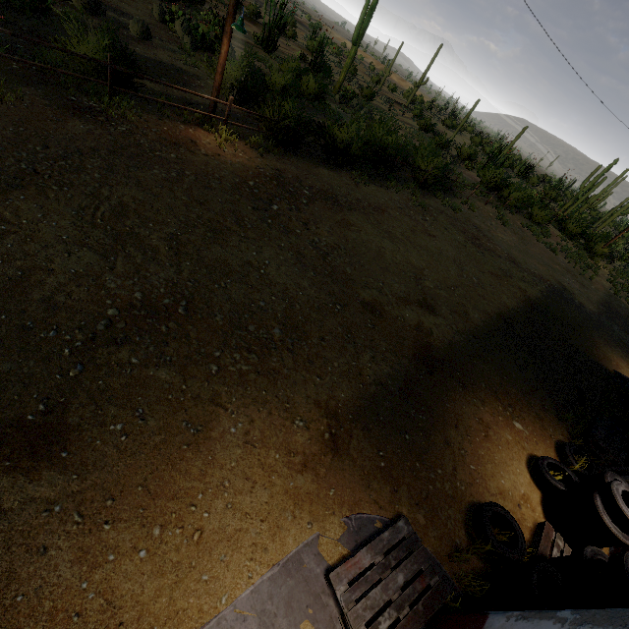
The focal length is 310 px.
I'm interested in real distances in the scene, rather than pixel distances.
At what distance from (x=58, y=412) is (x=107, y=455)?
65 centimetres

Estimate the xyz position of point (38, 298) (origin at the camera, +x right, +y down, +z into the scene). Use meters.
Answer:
(-3.23, -0.19, 3.69)

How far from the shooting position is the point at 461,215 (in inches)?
625

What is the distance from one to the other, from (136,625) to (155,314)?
3060 millimetres

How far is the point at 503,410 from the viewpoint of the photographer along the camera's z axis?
620 centimetres

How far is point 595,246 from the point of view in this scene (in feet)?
85.1

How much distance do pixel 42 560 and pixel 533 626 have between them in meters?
3.80

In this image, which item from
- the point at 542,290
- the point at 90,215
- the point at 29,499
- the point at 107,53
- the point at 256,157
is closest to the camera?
the point at 29,499

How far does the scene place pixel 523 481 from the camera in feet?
16.8

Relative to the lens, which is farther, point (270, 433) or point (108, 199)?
point (108, 199)

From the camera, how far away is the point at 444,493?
14.1 ft

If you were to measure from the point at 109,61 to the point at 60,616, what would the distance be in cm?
965

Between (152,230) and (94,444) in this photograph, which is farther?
(152,230)

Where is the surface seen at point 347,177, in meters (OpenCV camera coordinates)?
(1.25, -5.20, 11.92)

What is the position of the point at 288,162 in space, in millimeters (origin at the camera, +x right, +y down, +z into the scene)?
(-853, -4971, 10297)

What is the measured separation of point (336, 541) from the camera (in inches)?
133

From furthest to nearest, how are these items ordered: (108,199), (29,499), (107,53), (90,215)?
1. (107,53)
2. (108,199)
3. (90,215)
4. (29,499)

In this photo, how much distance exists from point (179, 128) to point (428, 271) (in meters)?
7.91

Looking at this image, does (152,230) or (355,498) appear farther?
(152,230)

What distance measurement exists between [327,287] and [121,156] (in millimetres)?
4932

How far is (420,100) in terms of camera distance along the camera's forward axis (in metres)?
75.8

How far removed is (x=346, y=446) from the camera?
4168mm

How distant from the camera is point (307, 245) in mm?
6969
